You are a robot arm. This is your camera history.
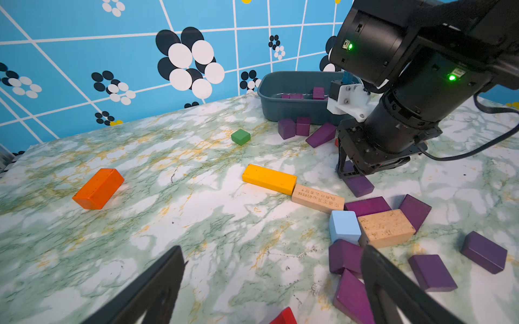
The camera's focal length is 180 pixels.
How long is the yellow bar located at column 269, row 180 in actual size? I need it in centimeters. 9.1 cm
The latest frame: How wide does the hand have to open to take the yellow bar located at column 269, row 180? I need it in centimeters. 3.2 cm
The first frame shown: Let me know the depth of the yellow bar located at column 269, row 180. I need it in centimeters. 30.5 cm
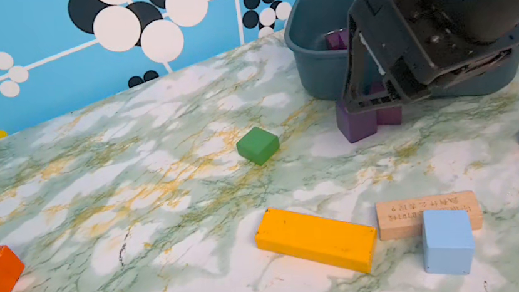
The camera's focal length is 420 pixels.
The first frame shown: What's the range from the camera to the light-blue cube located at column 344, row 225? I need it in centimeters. 22.7 cm
